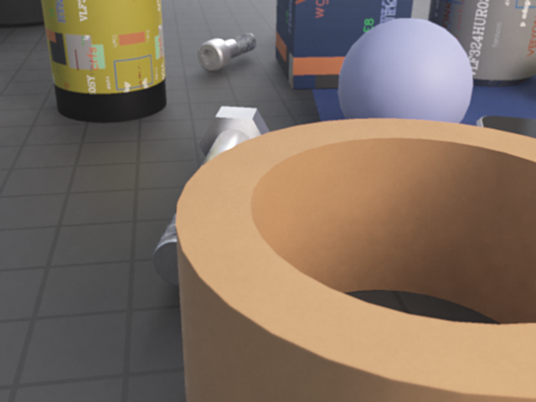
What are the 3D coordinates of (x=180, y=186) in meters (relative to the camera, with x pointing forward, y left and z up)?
(0.241, 0.034, 0.006)

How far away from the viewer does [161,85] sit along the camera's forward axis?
12.41 inches

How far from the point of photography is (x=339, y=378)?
0.280ft

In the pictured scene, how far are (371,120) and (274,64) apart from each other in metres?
0.246

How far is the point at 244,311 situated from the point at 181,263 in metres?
0.024

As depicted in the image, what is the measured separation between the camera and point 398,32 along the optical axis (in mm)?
245

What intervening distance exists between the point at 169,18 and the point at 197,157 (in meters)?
0.305

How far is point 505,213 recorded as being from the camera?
15.7 centimetres

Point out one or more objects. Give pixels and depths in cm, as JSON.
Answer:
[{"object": "ball", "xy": [406, 74], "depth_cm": 23.8}]

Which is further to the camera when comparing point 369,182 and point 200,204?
point 369,182

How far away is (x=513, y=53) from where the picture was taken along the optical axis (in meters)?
0.352

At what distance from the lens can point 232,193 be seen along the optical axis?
0.129 metres

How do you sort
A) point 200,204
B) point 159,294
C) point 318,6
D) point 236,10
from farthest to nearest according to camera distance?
point 236,10, point 318,6, point 159,294, point 200,204

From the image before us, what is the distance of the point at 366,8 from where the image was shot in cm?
33.8

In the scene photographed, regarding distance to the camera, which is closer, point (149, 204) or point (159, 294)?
point (159, 294)

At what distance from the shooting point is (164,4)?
594 mm

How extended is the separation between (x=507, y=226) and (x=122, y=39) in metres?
0.200

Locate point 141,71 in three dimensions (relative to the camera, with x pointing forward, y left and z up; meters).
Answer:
(0.299, 0.061, 0.063)
